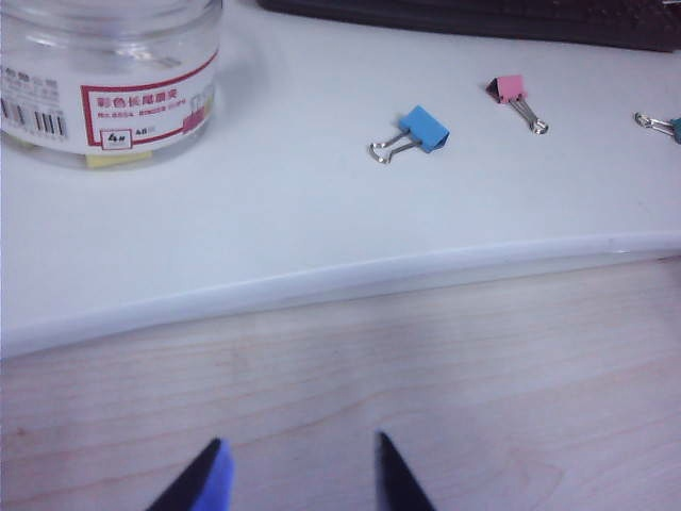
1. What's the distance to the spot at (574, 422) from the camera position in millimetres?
~261mm
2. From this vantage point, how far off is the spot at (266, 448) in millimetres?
~206mm
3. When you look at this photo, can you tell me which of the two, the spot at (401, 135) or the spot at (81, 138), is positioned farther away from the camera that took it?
The spot at (401, 135)
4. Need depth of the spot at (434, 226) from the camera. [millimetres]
~235mm
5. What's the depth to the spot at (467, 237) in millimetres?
~237mm
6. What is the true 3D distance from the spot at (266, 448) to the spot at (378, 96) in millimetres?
~200mm
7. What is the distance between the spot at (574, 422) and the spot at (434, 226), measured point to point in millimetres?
~133mm
